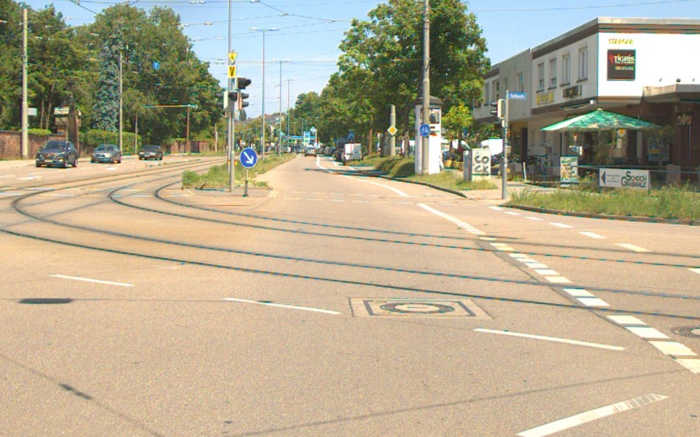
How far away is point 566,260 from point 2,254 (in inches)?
299

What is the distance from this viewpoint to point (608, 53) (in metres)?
45.1

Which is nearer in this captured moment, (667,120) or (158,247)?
(158,247)

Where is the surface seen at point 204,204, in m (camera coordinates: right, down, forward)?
(-3.76, -0.35, 26.83)

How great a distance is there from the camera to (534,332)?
8395 millimetres

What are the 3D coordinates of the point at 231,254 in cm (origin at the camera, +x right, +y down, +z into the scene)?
(-164, 47, 1452)

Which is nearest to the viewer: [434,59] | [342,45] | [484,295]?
[484,295]

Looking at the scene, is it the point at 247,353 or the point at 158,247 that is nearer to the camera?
the point at 247,353

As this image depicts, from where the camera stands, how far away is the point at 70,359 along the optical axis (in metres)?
6.85

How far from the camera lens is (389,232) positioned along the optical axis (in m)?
18.8

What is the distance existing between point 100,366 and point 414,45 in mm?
57494

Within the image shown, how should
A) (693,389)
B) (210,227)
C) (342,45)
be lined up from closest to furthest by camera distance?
(693,389), (210,227), (342,45)

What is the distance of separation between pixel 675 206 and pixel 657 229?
4887 millimetres

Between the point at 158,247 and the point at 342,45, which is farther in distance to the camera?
the point at 342,45

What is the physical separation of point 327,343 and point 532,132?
62.0m

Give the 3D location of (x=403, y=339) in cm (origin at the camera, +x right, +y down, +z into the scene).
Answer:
(41, 88, 799)

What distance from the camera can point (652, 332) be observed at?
28.2 feet

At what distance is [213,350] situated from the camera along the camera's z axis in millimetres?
7372

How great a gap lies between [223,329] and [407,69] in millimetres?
53338

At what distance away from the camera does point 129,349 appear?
726 cm

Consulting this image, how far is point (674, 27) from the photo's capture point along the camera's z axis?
148 feet

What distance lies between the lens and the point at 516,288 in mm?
11386

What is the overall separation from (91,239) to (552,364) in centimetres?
1064
